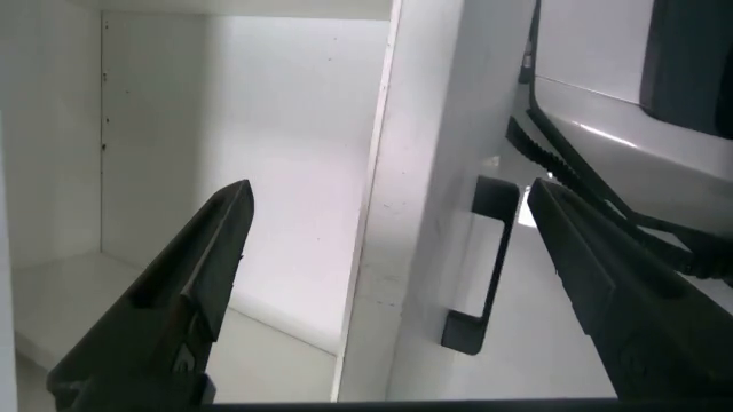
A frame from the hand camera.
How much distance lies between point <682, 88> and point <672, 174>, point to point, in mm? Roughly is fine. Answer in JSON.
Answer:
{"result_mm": 80}
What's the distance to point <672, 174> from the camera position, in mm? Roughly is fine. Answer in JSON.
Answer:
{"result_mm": 365}
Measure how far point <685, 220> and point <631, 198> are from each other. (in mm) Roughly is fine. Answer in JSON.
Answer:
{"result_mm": 50}
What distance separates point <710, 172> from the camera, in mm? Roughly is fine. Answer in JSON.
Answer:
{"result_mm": 359}
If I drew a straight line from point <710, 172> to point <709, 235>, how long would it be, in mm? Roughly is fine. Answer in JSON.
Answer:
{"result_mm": 60}
